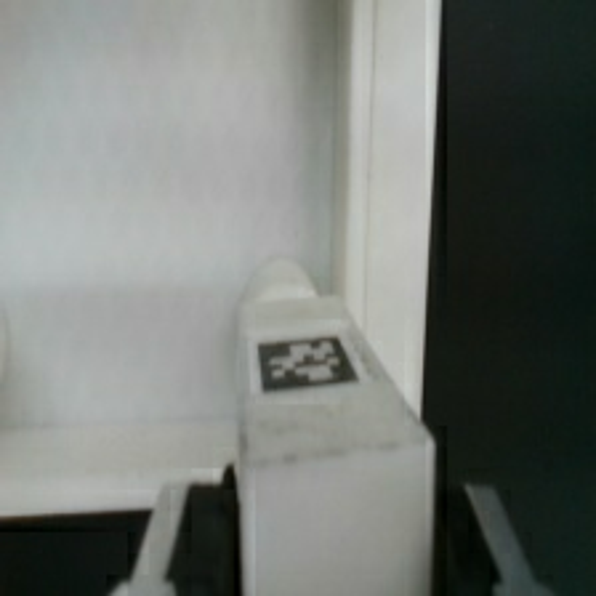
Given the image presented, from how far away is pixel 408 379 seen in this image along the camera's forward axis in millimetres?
143

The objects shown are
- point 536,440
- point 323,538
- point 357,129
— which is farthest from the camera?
point 536,440

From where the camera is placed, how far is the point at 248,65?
151 millimetres

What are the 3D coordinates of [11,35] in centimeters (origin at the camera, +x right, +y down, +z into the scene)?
(-9.7, -4.9, 14.1)

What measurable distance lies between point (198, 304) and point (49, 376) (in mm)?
56

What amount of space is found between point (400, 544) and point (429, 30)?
9.4 centimetres

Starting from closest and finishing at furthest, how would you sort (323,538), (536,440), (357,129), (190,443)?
(323,538), (357,129), (190,443), (536,440)

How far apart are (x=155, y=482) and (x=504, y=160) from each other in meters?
0.146

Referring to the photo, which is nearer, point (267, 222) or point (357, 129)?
point (357, 129)

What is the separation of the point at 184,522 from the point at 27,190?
0.111m

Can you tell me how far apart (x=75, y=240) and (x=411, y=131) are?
0.118m

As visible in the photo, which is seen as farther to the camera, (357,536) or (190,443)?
(190,443)

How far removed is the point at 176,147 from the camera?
0.497 feet

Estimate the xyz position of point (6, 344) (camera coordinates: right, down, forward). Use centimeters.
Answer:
(-10.7, 1.0, 15.2)

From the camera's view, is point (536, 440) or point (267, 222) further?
point (536, 440)

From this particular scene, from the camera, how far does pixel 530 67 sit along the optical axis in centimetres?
16.4

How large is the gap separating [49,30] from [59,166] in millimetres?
25

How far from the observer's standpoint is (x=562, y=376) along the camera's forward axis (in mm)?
180

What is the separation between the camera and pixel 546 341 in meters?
0.178

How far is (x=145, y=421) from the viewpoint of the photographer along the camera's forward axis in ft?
0.531

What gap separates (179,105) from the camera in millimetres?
150

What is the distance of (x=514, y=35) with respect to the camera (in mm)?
161

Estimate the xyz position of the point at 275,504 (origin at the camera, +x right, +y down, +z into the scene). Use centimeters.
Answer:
(-0.4, 1.8, 6.5)
